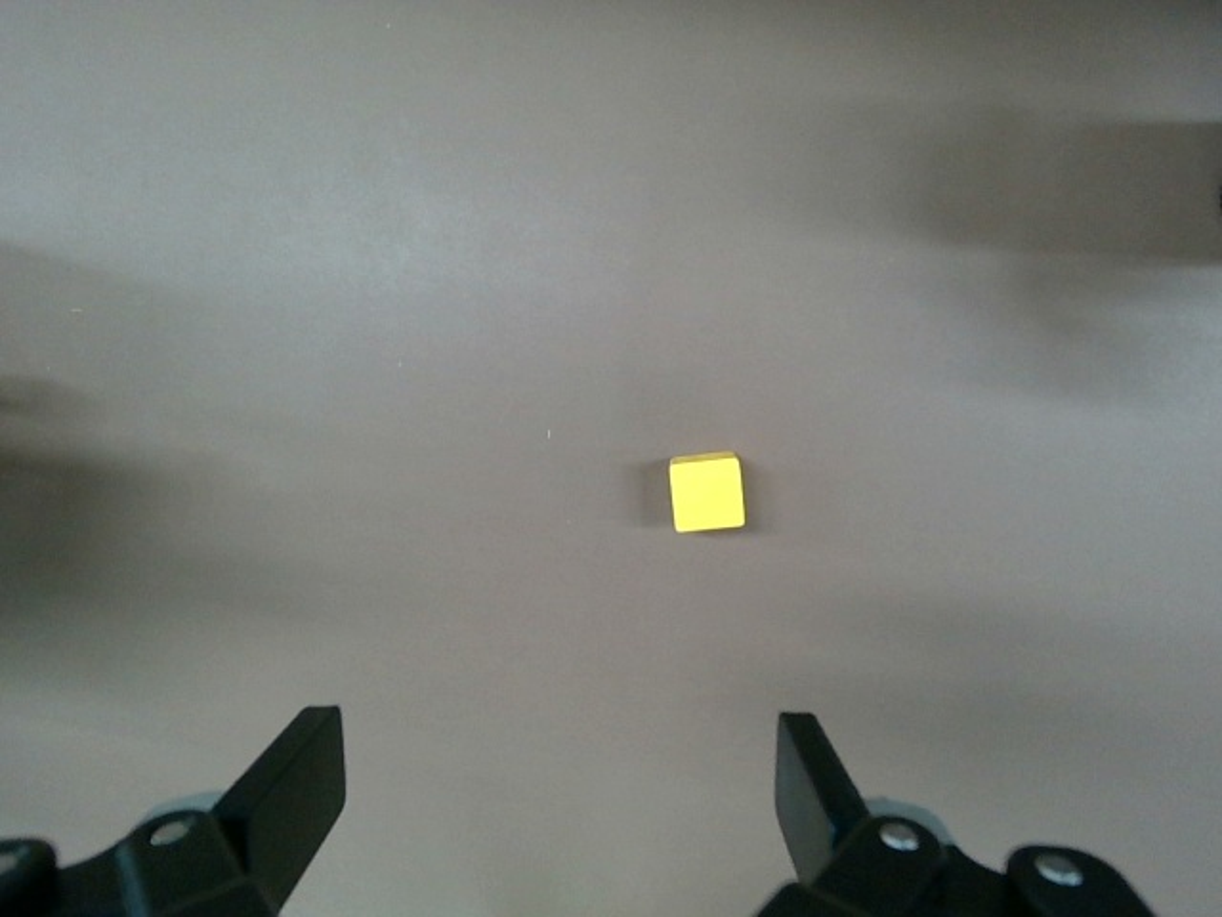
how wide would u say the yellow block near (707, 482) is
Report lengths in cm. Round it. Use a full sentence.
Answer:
The yellow block near (707, 482) has a width of 5 centimeters.
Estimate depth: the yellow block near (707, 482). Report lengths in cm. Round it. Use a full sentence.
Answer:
In camera coordinates, the yellow block near (707, 482) has a depth of 52 centimeters.
